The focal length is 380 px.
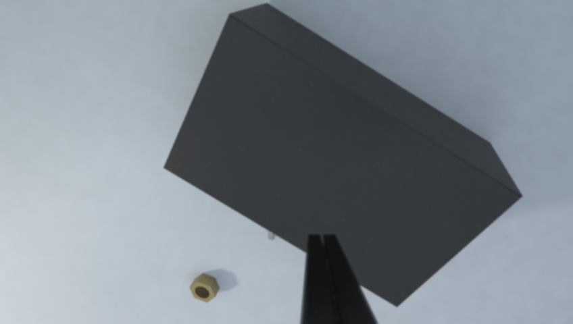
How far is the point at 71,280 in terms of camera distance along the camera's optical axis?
35.0 centimetres

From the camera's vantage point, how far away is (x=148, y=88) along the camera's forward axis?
24.2cm

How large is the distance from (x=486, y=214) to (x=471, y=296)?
0.397 feet

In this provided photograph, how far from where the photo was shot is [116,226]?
0.305 m

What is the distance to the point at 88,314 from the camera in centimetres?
36.9

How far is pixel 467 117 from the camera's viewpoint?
206 millimetres

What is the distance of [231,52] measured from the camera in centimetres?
15.9

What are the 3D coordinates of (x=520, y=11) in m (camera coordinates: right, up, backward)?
(0.110, 0.071, -0.179)

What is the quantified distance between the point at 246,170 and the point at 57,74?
163mm

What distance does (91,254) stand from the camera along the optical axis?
0.327 m

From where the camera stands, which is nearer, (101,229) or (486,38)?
(486,38)

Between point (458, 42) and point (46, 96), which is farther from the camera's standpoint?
point (46, 96)

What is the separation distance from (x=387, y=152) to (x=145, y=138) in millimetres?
171

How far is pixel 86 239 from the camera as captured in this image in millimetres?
321

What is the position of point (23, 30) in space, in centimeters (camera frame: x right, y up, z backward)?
(-16.9, 8.5, -24.4)

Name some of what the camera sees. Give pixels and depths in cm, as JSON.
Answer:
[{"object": "nut", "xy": [203, 291], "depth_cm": 31.0}, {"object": "box", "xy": [336, 154], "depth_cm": 16.9}]

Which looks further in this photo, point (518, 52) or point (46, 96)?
point (46, 96)

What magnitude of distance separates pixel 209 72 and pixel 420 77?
112 millimetres
